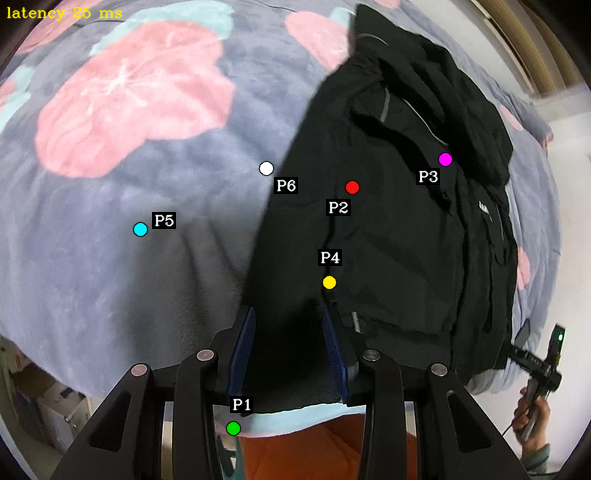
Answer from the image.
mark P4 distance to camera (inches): 6
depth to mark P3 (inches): 10
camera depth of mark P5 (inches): 5
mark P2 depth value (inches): 7
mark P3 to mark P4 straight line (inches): 10
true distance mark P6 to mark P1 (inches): 8
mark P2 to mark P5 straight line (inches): 6
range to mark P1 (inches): 5
